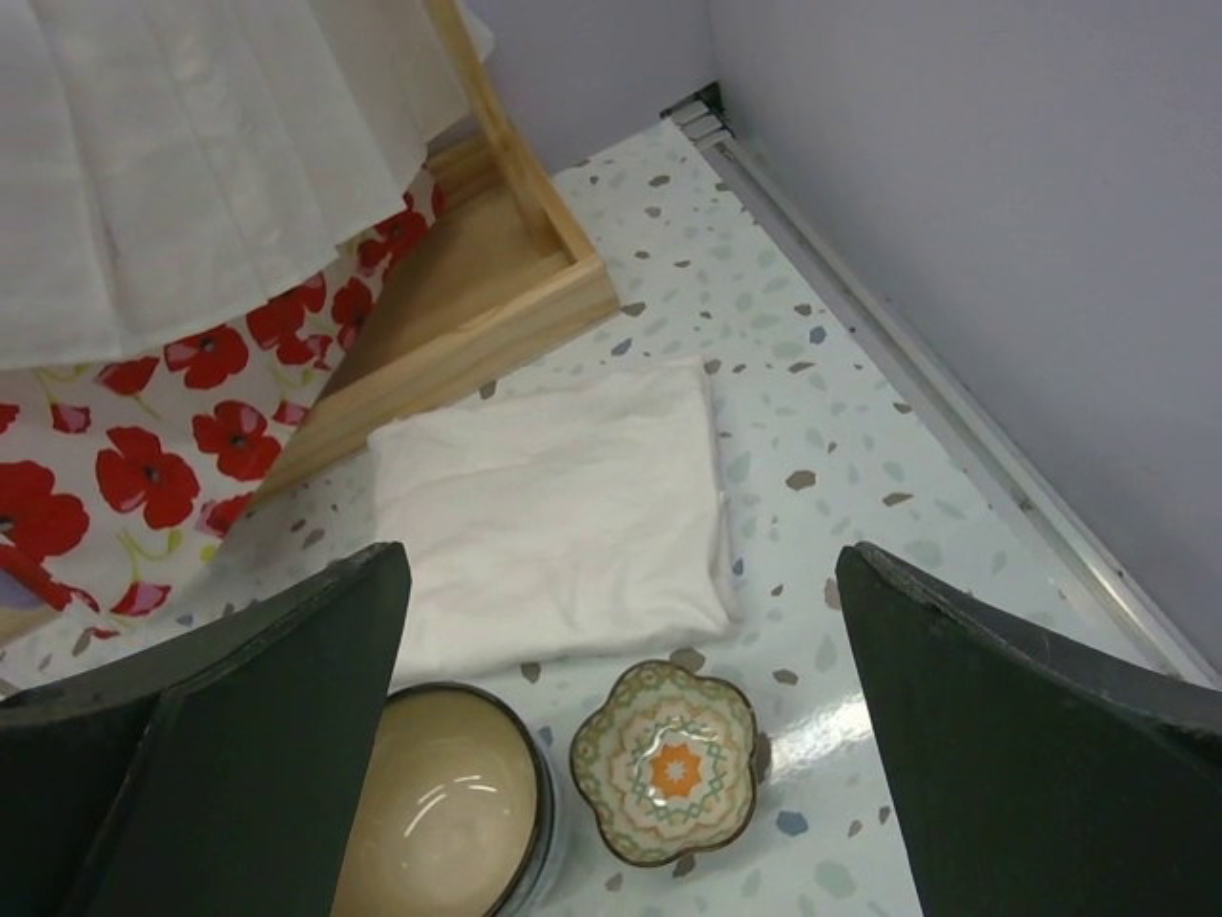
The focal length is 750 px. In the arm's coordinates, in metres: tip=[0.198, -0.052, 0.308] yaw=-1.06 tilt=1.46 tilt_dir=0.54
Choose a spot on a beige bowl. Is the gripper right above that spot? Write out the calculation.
Beige bowl: pixel (451, 830)
Spot straight below the gripper: (783, 804)
Offset right in the image ~ -0.166 m
Offset up in the image ~ -0.012 m
Image right, in the arm's axes = (cos(yaw), sin(yaw)) = (cos(-1.06), sin(-1.06)) = (0.489, -0.872)
Image up, in the arm's axes = (-sin(yaw), cos(yaw)) = (0.872, 0.489)
Move = offset right * image right + offset up * image up = -0.166 * (0.489, -0.872) + (-0.012) * (0.872, 0.489) = (-0.092, 0.139) m
New position = tip + move = (0.198, -0.052) + (-0.092, 0.139) = (0.106, 0.087) m
Distance to move = sqrt((-0.092)**2 + 0.139**2) = 0.167 m
Lined up (within 0.02 m)? 0.167 >= 0.02, so no
